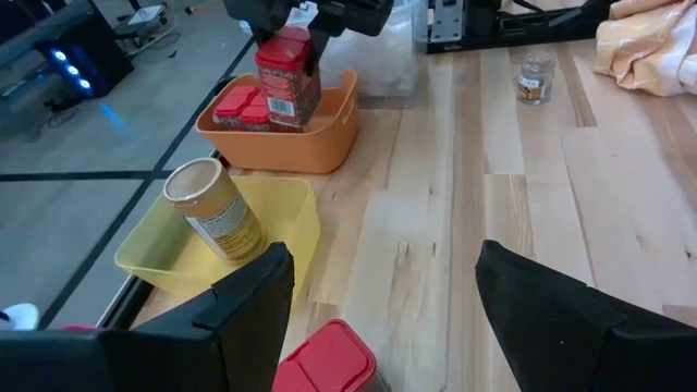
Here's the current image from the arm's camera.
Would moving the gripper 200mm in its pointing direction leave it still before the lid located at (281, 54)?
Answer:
Yes
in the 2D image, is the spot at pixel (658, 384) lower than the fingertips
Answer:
Yes
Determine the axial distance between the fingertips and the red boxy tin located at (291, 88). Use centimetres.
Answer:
Roughly 28cm
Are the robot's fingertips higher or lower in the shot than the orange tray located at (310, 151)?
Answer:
Lower
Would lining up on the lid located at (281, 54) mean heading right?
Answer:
No
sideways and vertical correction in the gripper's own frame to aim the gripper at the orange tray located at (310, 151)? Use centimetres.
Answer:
6cm left / 4cm down
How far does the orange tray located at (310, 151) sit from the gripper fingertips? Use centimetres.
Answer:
Roughly 34cm
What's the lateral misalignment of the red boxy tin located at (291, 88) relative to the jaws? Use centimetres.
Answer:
7cm left
